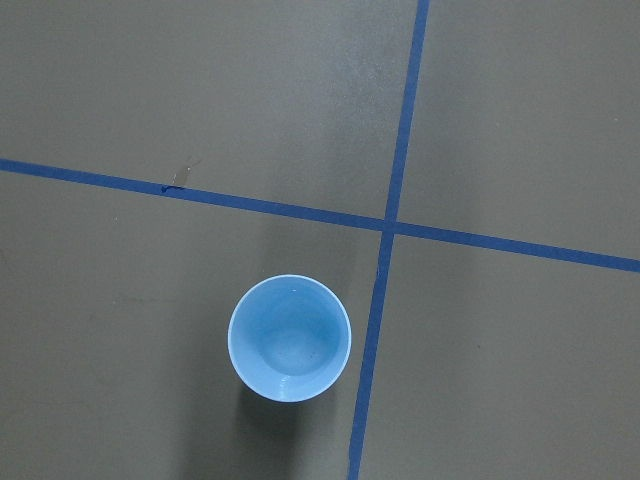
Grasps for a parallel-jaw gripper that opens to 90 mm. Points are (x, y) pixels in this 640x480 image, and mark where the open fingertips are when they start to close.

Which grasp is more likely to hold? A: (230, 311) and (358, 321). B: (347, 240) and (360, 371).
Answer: A

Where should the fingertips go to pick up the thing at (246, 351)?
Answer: [[264, 276], [322, 396]]

